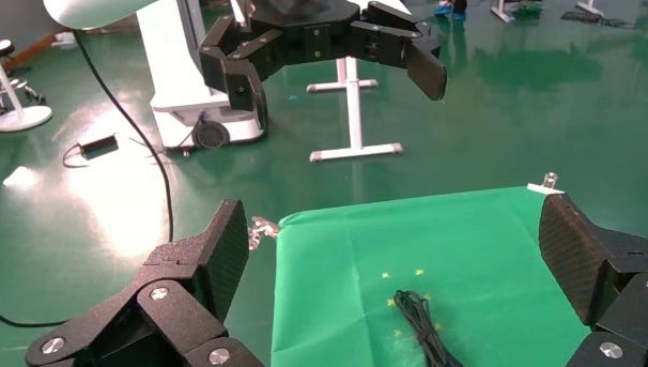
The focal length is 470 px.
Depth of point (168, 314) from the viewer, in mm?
95 millimetres
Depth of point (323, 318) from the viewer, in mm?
733 millimetres
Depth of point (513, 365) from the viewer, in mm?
634 millimetres
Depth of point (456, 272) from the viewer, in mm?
797 millimetres
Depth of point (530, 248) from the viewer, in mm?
832 millimetres
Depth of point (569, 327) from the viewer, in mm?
679 millimetres
